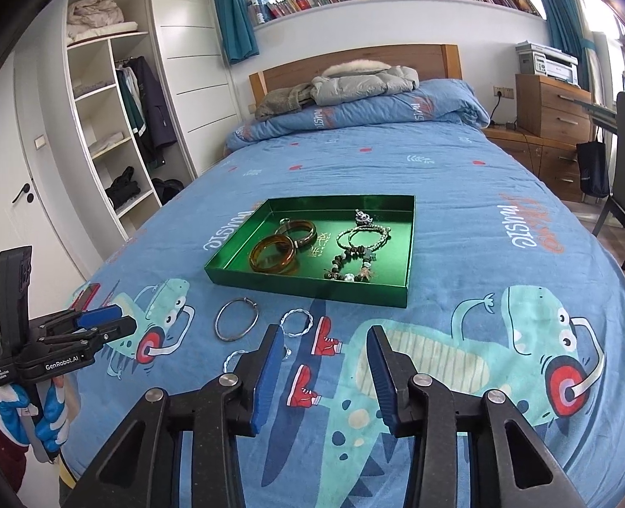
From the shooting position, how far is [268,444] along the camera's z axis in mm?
191

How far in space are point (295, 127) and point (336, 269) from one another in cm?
128.1

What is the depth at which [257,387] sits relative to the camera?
0.240 feet

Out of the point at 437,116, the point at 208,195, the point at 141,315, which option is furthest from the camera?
the point at 437,116

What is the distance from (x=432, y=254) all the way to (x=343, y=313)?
156 mm

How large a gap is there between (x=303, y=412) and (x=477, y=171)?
67.1cm

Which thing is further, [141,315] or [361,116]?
[361,116]

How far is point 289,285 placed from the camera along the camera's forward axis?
32.2cm

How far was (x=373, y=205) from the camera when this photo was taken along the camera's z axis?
1.477ft

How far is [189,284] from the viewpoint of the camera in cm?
41.6

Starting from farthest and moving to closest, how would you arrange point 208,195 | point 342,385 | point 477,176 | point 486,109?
1. point 486,109
2. point 208,195
3. point 477,176
4. point 342,385

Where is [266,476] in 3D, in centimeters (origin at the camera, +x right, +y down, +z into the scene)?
(-4.7, 20.7, 16.8)

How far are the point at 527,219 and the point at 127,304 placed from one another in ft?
2.643

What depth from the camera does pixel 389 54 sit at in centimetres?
129.1

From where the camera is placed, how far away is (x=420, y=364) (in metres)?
0.218

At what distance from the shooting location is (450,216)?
1.301 feet

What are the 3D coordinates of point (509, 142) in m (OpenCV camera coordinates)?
(1.179, -0.698, 1.092)

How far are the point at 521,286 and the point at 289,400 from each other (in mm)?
306

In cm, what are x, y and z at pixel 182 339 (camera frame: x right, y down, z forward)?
(-19.1, 12.3, 32.3)

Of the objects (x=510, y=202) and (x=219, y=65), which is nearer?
(x=510, y=202)

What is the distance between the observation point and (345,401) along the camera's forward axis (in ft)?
0.689

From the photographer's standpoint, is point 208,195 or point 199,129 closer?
point 208,195

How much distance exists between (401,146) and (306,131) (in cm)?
77.8
